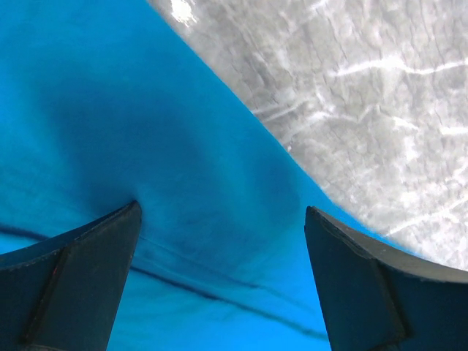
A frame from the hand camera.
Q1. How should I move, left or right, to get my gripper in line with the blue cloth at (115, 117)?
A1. left

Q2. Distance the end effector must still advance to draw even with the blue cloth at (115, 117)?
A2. approx. 21 mm

